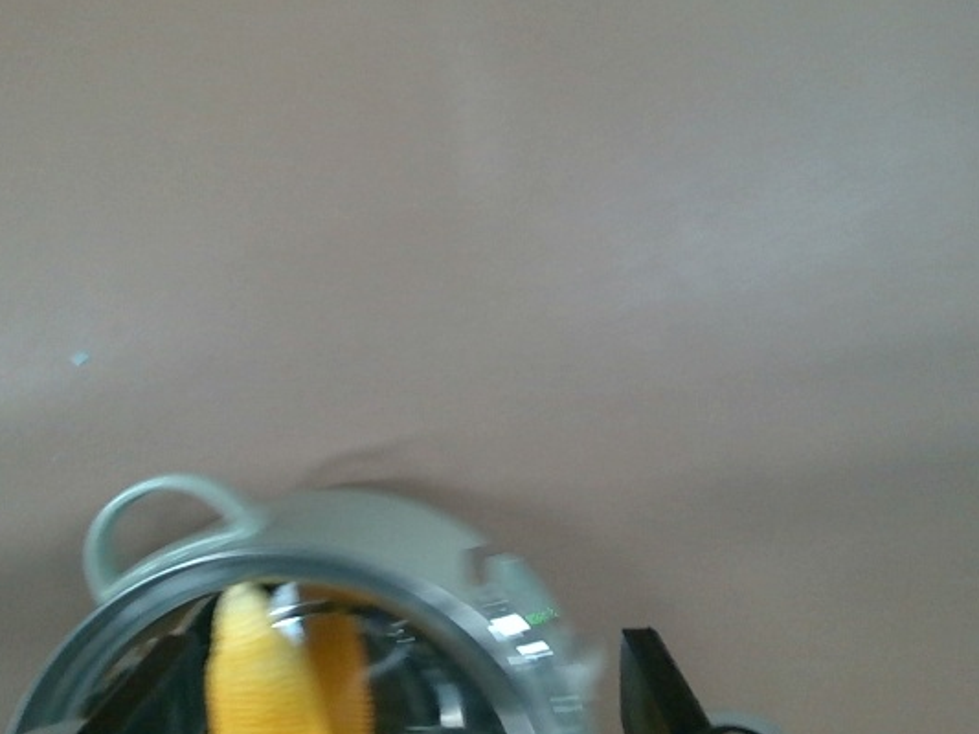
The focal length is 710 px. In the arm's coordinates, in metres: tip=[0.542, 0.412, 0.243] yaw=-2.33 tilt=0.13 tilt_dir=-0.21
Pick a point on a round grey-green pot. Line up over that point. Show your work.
Round grey-green pot: at (403, 553)
Going straight down, the gripper lands at: (468, 483)
Gap right in the image: about -0.022 m
Gap up in the image: about -0.014 m
Image right, in the arm's axes = (cos(yaw), sin(yaw)) = (cos(-2.33), sin(-2.33)) = (-0.688, -0.725)
Image up, in the arm's axes = (-sin(yaw), cos(yaw)) = (0.725, -0.688)
Move = gap right * image right + gap up * image up = -0.022 * (-0.688, -0.725) + (-0.014) * (0.725, -0.688) = (0.005, 0.026) m
New position = tip + move = (0.542, 0.412) + (0.005, 0.026) = (0.547, 0.438) m
Length of the move = sqrt(0.005^2 + 0.026^2) = 0.026 m
Lined up already (within 0.02 m)? 0.026 >= 0.02, so no
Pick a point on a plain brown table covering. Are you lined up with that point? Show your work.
Plain brown table covering: at (458, 177)
Going straight down, the gripper lands at: (468, 483)
Gap right in the image: about -0.003 m
Gap up in the image: about 0.173 m
Image right, in the arm's axes = (cos(yaw), sin(yaw)) = (cos(-2.33), sin(-2.33)) = (-0.688, -0.725)
Image up, in the arm's axes = (-sin(yaw), cos(yaw)) = (0.725, -0.688)
Move = gap right * image right + gap up * image up = -0.003 * (-0.688, -0.725) + 0.173 * (0.725, -0.688) = (0.127, -0.117) m
New position = tip + move = (0.542, 0.412) + (0.127, -0.117) = (0.669, 0.295) m
Length of the move = sqrt(0.127^2 + (-0.117)^2) = 0.173 m
Lined up (within 0.02 m)? 0.173 >= 0.02, so no
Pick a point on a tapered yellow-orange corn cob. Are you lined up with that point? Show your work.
Tapered yellow-orange corn cob: at (265, 727)
Going straight down, the gripper lands at: (468, 483)
Gap right in the image: about -0.066 m
Gap up in the image: about -0.065 m
Image right, in the arm's axes = (cos(yaw), sin(yaw)) = (cos(-2.33), sin(-2.33)) = (-0.688, -0.725)
Image up, in the arm's axes = (-sin(yaw), cos(yaw)) = (0.725, -0.688)
Move = gap right * image right + gap up * image up = -0.066 * (-0.688, -0.725) + (-0.065) * (0.725, -0.688) = (-0.002, 0.093) m
New position = tip + move = (0.542, 0.412) + (-0.002, 0.093) = (0.540, 0.505) m
Length of the move = sqrt((-0.002)^2 + 0.093^2) = 0.093 m
Lined up (within 0.02 m)? 0.093 >= 0.02, so no
